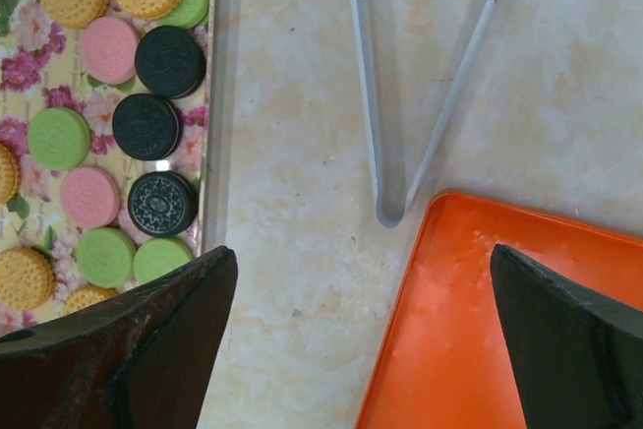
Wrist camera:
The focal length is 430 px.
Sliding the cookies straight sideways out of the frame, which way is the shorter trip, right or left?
Left
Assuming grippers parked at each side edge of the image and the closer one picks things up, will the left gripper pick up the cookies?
Yes
